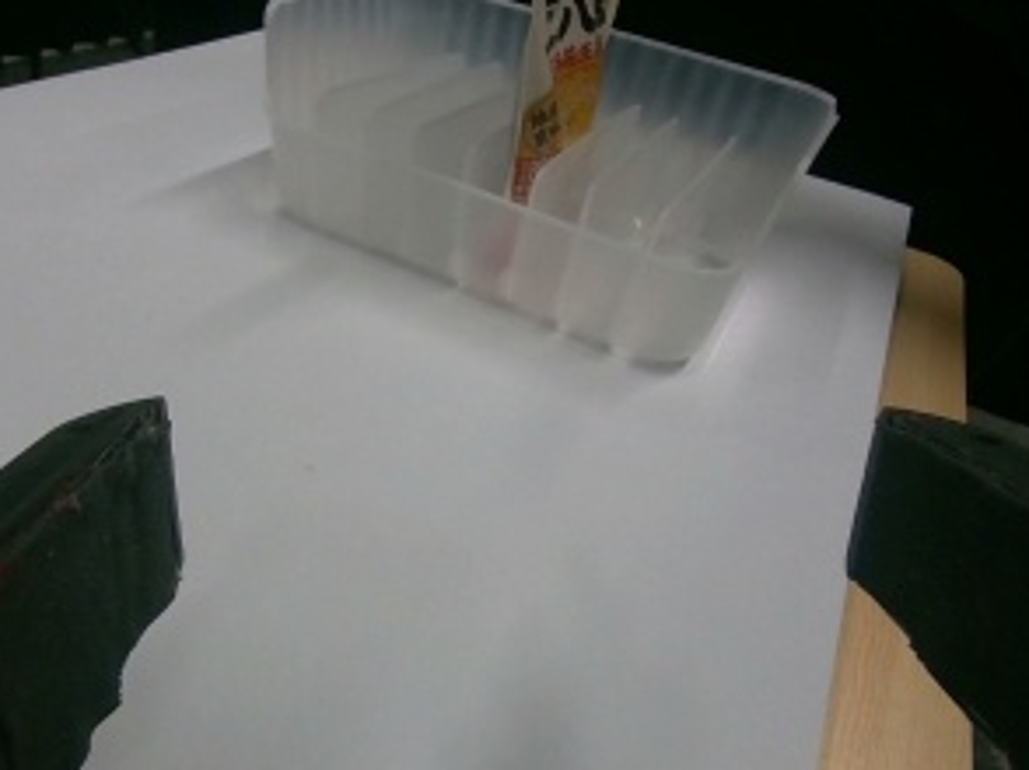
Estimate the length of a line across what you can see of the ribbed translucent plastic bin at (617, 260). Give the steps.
Real size ≈ 24.4 cm
Edges: (270, 87), (760, 234)
Size in the image = √((760 − 270)² + (234 − 87)²) = 512 px
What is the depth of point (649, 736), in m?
0.19
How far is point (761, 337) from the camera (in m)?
0.35
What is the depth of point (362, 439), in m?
0.26
